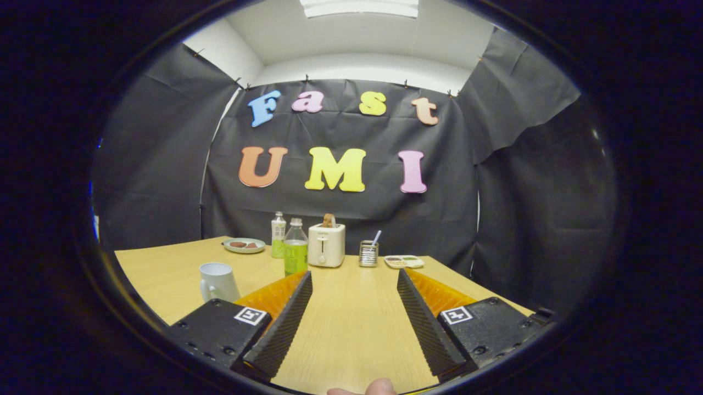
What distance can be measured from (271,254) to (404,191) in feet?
2.53

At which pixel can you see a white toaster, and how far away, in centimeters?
(325, 246), 63.1 centimeters

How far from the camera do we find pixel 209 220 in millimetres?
876

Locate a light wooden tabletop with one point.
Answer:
[352, 323]

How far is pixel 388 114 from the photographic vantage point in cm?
102.4

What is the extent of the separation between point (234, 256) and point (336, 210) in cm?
58.9

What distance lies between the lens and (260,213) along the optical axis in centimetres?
91.9

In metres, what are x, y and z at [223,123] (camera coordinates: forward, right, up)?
(0.968, -1.068, 0.714)

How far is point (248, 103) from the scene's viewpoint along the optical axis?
1.02 metres

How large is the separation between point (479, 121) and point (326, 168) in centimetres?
100.9

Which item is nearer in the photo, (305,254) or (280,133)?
(305,254)

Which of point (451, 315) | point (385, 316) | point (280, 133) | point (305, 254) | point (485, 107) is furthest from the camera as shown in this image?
point (280, 133)

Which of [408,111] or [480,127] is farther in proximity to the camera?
[408,111]

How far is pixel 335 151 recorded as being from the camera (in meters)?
1.00

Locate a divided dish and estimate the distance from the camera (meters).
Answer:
(405, 260), 0.690 meters

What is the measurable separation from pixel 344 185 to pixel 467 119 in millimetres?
1006

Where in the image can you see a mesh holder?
(368, 254)

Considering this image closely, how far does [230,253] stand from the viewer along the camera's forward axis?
1.917ft

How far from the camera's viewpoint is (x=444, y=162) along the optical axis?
96.3 centimetres

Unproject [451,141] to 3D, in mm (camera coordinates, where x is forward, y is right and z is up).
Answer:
(964, 617, 445)

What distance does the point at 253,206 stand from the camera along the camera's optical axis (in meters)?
0.92
